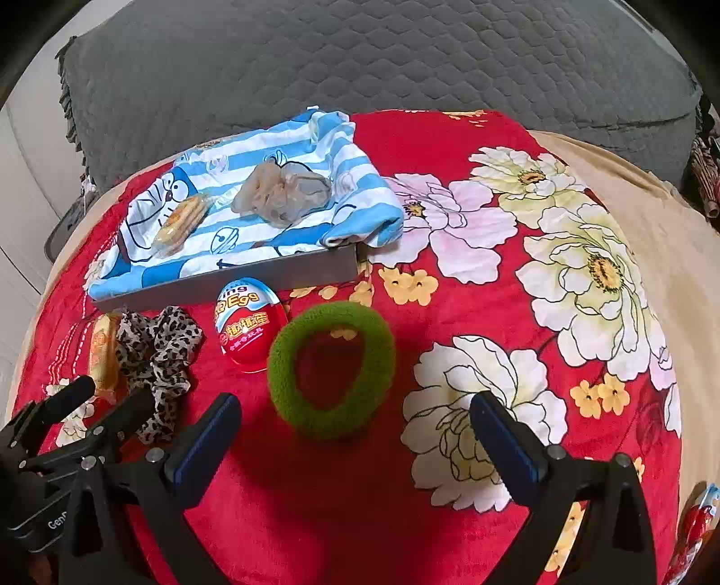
- point (494, 315) vs point (373, 498) nearer: point (373, 498)
- depth of point (437, 387) (meters): 0.153
- camera depth of point (423, 335) (meters): 0.171
- depth reading for point (258, 299) (meters): 0.171
